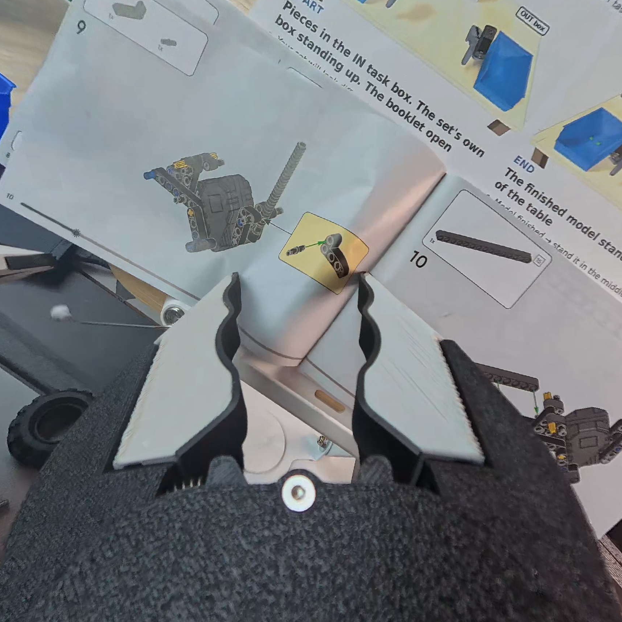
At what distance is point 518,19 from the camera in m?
0.134

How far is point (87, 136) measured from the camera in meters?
0.140

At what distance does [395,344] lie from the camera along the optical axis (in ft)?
0.303

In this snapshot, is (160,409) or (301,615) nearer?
(301,615)

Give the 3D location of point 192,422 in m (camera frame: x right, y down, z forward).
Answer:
(-0.028, 0.026, 0.067)

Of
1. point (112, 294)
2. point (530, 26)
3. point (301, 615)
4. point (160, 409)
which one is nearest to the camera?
point (301, 615)

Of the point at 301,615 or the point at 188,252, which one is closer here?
the point at 301,615

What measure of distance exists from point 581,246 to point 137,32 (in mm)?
238

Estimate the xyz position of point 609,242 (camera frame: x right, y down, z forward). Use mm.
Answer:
(146, -34, 149)

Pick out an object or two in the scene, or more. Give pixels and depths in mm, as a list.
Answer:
- open instruction booklet (186, 113): 138 mm
- white stand (273, 442): 300 mm
- black lego tyre (47, 423): 209 mm
- printed task sheet (444, 68): 137 mm

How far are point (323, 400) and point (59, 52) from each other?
215 millimetres

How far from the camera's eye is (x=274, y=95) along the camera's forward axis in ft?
0.448

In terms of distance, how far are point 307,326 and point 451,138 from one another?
11.5 cm

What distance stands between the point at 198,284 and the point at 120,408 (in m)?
0.088

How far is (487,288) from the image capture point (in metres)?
0.152

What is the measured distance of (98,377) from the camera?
0.261 metres

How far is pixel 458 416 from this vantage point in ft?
0.234

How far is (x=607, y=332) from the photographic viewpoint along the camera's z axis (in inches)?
6.12
